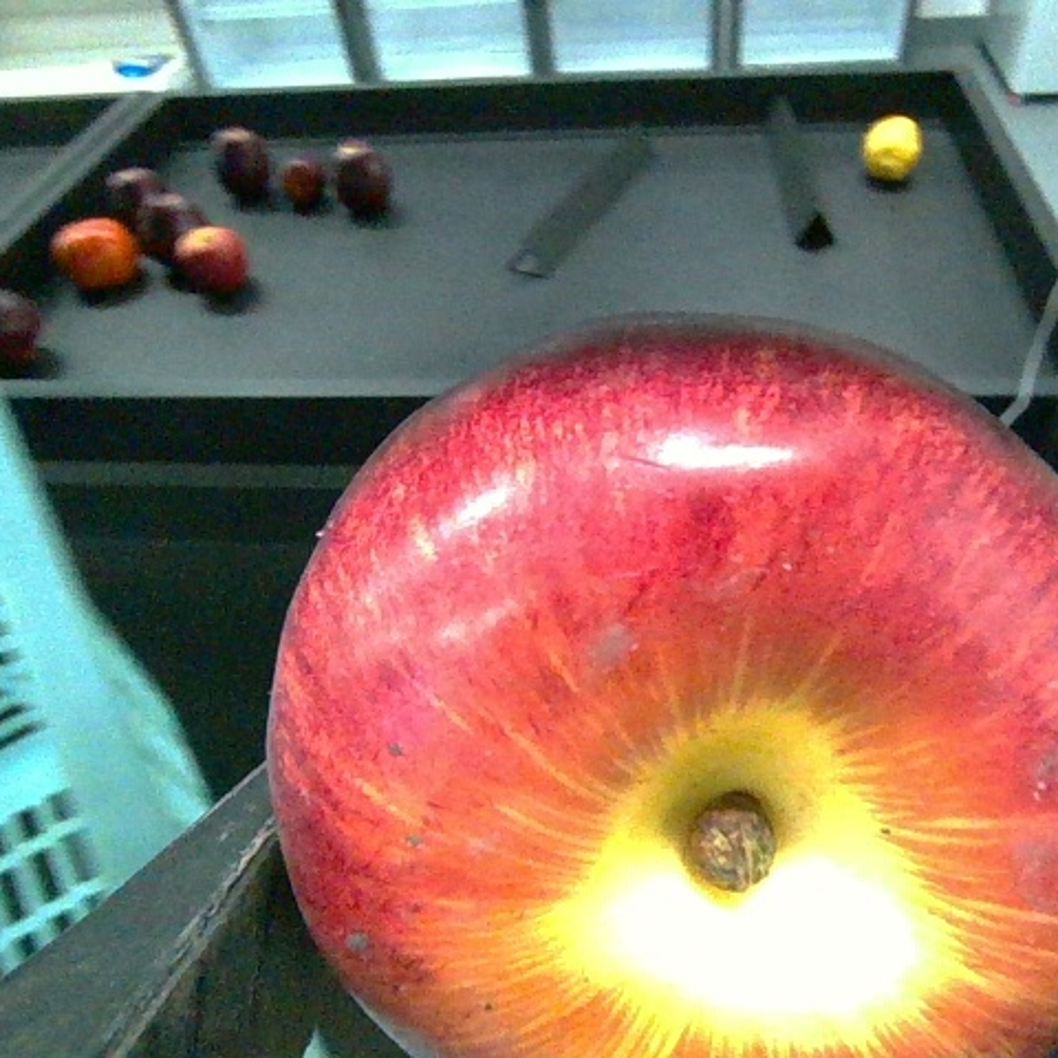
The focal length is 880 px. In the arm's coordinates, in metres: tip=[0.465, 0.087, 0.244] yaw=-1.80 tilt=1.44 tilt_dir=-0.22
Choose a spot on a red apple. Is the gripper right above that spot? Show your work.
Red apple: at (730, 706)
Spot straight below the gripper: (688, 736)
Offset right in the picture: about 0.002 m
Offset up in the picture: about -0.025 m (as if seen from straight overhead; perspective puts the point's pixel above the landing spot)
Picture right, in the arm's axes = (cos(yaw), sin(yaw)) = (cos(-1.80), sin(-1.80)) = (-0.227, -0.974)
Picture up, in the arm's axes = (-sin(yaw), cos(yaw)) = (0.974, -0.227)
Move = offset right * picture right + offset up * picture up = 0.002 * (-0.227, -0.974) + (-0.025) * (0.974, -0.227) = (-0.025, 0.004) m
Goal = tip + move = (0.465, 0.087) + (-0.025, 0.004) = (0.440, 0.091) m
Distance to move = sqrt((-0.025)^2 + 0.004^2) = 0.025 m
Lined up (within 0.02 m)? 0.025 >= 0.02, so no
